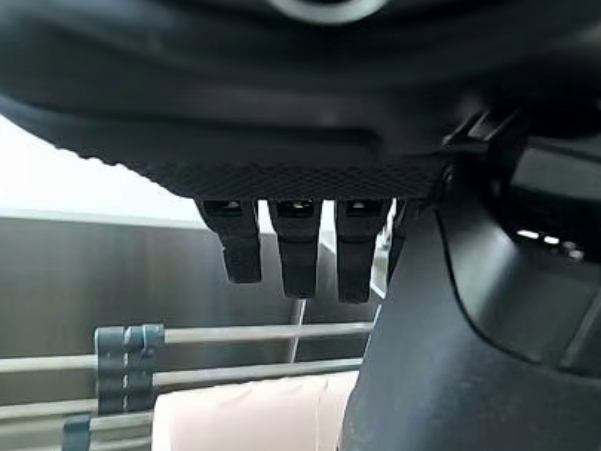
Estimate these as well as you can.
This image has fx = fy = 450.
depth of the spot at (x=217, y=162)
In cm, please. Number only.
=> 7
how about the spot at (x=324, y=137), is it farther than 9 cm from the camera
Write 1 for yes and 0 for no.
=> 0
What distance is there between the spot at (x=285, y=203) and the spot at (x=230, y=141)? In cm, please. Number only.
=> 5
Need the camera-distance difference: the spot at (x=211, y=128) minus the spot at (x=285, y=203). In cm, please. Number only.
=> -5
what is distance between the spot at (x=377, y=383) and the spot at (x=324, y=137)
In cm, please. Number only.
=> 5
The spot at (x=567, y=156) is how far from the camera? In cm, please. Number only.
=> 6
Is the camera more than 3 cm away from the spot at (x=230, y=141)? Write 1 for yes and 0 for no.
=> 1
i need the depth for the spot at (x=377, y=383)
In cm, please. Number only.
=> 8
